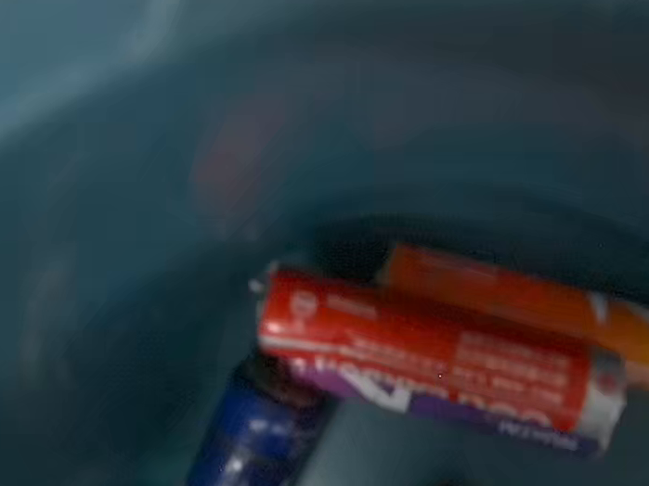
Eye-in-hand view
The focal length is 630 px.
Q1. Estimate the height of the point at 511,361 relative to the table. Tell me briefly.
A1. Measured up from the table, the point at 511,361 is at 1.6cm.

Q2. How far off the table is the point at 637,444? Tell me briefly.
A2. Measured up from the table, the point at 637,444 is at 0.0cm.

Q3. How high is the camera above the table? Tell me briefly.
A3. The lens's height over the table is 8.8cm.

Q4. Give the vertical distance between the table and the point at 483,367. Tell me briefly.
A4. The point at 483,367 is 1.6cm above the table.

